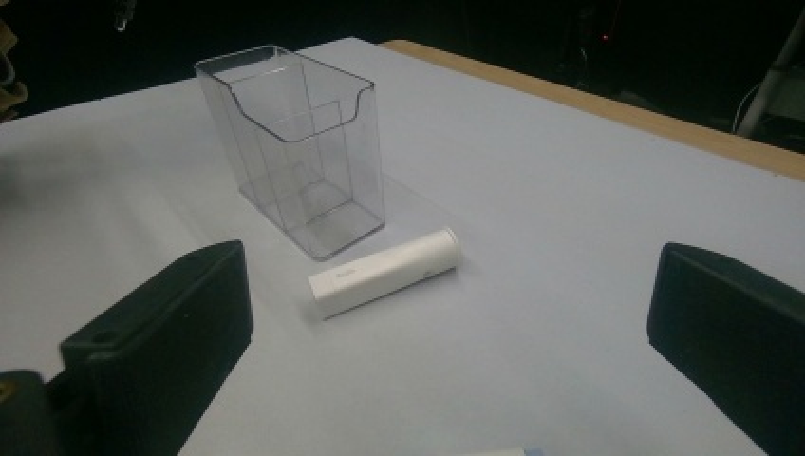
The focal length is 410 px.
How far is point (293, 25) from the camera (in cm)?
97.0
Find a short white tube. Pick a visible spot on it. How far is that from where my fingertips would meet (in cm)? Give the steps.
Where the fingertips would meet: at (435, 252), depth ≈ 11.2 cm
Short white tube: at (373, 276), depth ≈ 23.2 cm
Forward = object depth − fingertip depth = 23.2 − 11.2 = 12.0 cm
Right of the fingertips ≈ -2.5 cm
Down from the fingertips ≈ 2.1 cm
Total distance = √(forward² + right² + down²) = √(12.0² + (-2.5)² + 2.1²) = 12.4 cm
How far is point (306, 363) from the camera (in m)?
0.21
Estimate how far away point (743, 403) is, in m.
0.07
